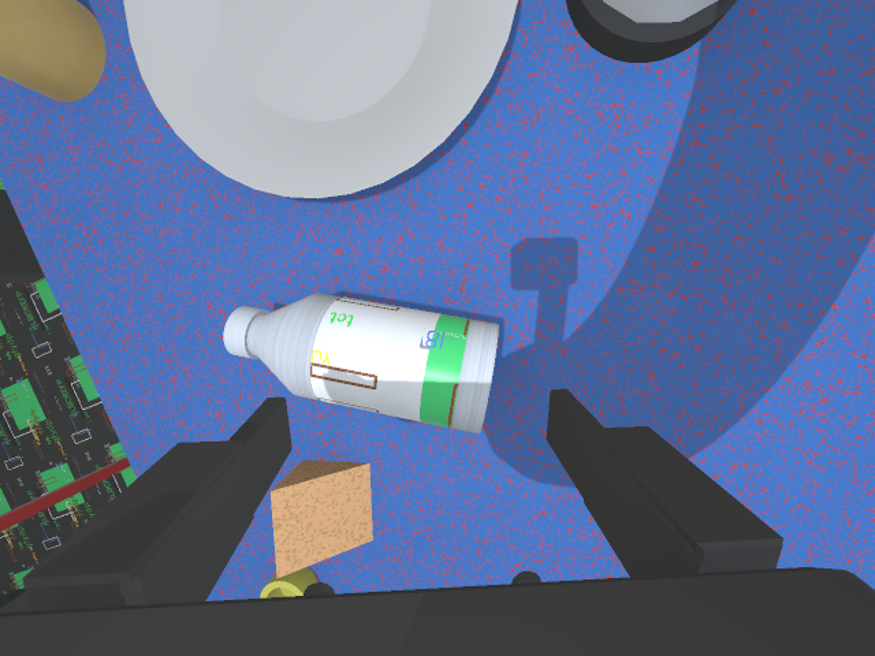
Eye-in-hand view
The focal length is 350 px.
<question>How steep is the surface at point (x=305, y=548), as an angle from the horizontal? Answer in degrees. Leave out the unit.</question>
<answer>39</answer>
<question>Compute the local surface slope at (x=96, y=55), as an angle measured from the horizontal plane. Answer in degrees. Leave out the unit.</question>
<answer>90</answer>
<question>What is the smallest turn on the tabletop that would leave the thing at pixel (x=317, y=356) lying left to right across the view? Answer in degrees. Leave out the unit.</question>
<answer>9</answer>
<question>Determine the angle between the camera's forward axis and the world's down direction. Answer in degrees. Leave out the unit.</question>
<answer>10</answer>
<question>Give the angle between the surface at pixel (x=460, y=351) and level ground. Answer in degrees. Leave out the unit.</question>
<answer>33</answer>
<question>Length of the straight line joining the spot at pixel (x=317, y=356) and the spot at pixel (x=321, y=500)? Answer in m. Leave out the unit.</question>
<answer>0.114</answer>
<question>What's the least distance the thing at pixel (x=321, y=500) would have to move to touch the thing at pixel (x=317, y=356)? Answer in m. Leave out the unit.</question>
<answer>0.057</answer>
